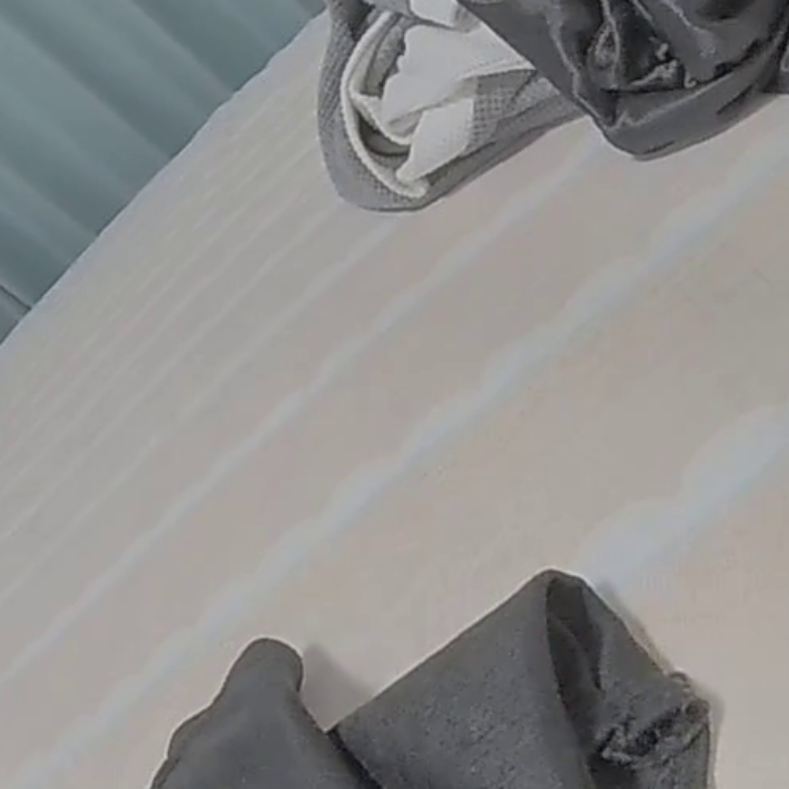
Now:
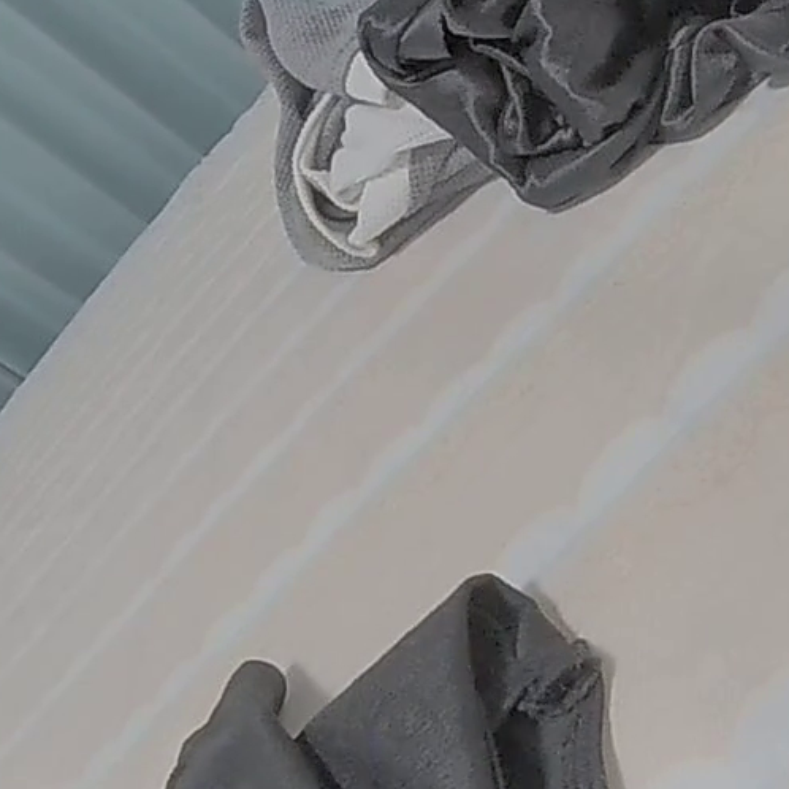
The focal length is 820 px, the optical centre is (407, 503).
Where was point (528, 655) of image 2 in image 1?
[615, 684]
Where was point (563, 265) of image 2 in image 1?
[655, 219]
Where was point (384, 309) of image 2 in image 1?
[433, 254]
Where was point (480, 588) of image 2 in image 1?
[556, 586]
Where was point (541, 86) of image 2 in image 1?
[645, 12]
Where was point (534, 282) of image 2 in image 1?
[620, 236]
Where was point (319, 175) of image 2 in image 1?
[369, 101]
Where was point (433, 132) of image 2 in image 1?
[508, 59]
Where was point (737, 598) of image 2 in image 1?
out of view
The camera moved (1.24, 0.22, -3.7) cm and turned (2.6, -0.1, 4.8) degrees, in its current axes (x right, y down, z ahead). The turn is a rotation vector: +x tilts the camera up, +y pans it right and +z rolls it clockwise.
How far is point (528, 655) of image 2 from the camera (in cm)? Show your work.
Match in image 1: (615, 684)
Lens distortion: small
Corrected for the turn = (615, 684) rotated by (-2.6, 0.1, -4.8) degrees = (635, 705)
Disparity in x = 635 − 528 = 107 px
Pixels from centre = 635 − 407 = 228 px
Depth = (focal length × move right − pixels from centre × move ahead) ÷ disparity = (820 × 1.24 − 228 × (-3.7)) ÷ 107 = (1016.8 − (-843.6)) ÷ 107 = 1860.4 ÷ 107 = 17.4 cm
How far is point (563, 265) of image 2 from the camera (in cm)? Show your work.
Match in image 1: (655, 219)
Lens distortion: too large to triangulate
Estimated depth ≈ 25.1 cm
